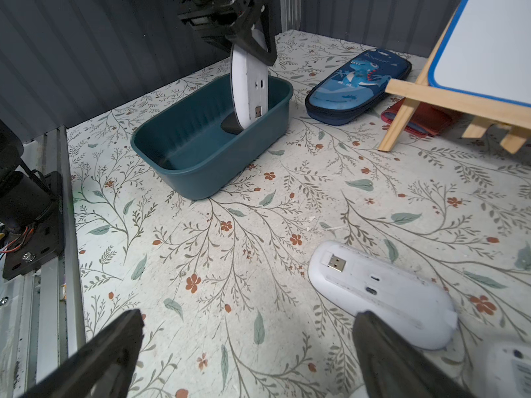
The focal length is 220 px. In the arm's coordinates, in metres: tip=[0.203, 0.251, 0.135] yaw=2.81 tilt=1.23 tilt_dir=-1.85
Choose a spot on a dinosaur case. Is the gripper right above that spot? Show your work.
Dinosaur case: pixel (349, 92)
Where the gripper would land: (273, 371)
Gap right in the image ~ 0.151 m
Gap up in the image ~ 0.336 m
Image right, in the arm's axes = (cos(yaw), sin(yaw)) = (cos(2.81), sin(2.81)) = (-0.946, 0.326)
Image up, in the arm's axes = (-sin(yaw), cos(yaw)) = (-0.326, -0.946)
Move = gap right * image right + gap up * image up = 0.151 * (-0.946, 0.326) + 0.336 * (-0.326, -0.946) = (-0.252, -0.269) m
Goal = tip + move = (0.203, 0.251) + (-0.252, -0.269) = (-0.049, -0.018) m
Distance to move = sqrt((-0.252)**2 + (-0.269)**2) = 0.369 m
Lined up (within 0.02 m)? 0.369 >= 0.02, so no
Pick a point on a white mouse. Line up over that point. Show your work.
White mouse: pixel (362, 284)
Where the gripper would land: (273, 371)
Gap right in the image ~ 0.081 m
Gap up in the image ~ 0.052 m
Image right, in the arm's axes = (cos(yaw), sin(yaw)) = (cos(2.81), sin(2.81)) = (-0.946, 0.326)
Image up, in the arm's axes = (-sin(yaw), cos(yaw)) = (-0.326, -0.946)
Move = gap right * image right + gap up * image up = 0.081 * (-0.946, 0.326) + 0.052 * (-0.326, -0.946) = (-0.094, -0.023) m
Goal = tip + move = (0.203, 0.251) + (-0.094, -0.023) = (0.109, 0.228) m
Distance to move = sqrt((-0.094)**2 + (-0.023)**2) = 0.097 m
Already lined up (within 0.02 m)? 0.097 >= 0.02, so no
